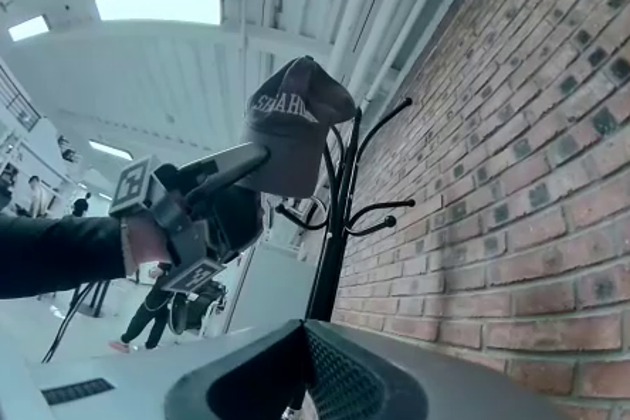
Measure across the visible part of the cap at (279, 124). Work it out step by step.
Real size ≈ 11.1 cm
Edge pixels: (248, 108), (323, 148)
Size in pixels = √((323 - 248)² + (148 - 108)²) = 85 px
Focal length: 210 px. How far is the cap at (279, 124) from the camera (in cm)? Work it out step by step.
Depth = focal length × real size / size in pixels = 210 × 11.1 / 85 = 27.4 cm
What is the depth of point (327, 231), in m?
0.47
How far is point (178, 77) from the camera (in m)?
2.00
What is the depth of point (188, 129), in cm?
285.9
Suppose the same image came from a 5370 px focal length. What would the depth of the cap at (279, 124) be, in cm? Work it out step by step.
Depth = focal length × real size / size in pixels = 5370 × 11.1 / 85 = 701.3 cm
